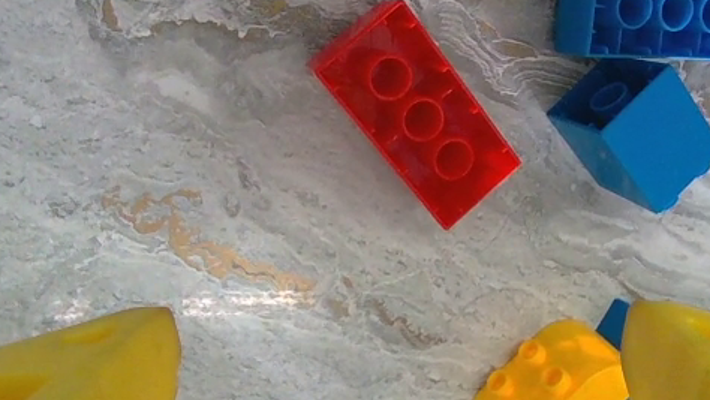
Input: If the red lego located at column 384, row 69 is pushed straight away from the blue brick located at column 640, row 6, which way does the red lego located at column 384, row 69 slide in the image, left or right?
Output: left
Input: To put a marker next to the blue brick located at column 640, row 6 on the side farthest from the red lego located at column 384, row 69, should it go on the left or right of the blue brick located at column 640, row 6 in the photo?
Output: right
